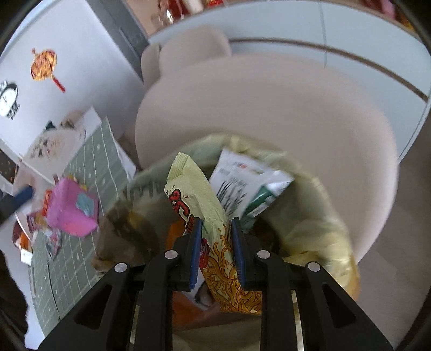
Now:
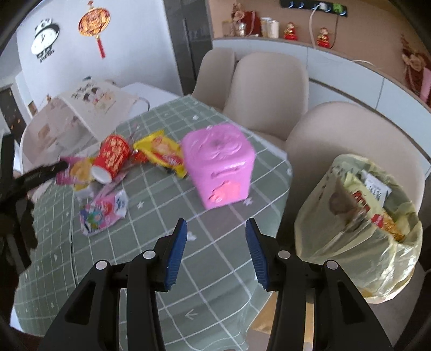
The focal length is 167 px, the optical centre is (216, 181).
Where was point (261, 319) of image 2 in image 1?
hidden
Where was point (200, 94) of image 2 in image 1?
hidden
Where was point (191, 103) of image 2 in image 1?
[104, 127]
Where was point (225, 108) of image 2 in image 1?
hidden
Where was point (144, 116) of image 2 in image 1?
[77, 153]
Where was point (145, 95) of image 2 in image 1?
[87, 126]
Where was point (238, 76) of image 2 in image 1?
[163, 69]
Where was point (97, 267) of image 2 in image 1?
on the gripper
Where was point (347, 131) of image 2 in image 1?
[174, 116]
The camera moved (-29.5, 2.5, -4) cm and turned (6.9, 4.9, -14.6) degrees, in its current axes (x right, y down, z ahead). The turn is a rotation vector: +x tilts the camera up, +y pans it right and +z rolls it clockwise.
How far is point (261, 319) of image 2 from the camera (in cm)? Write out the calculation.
In image 1: hidden, so can't triangulate
Estimated depth ~ 29.3 cm
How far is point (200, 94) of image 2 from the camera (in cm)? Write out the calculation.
In image 1: hidden, so can't triangulate
Estimated depth ~ 112.6 cm
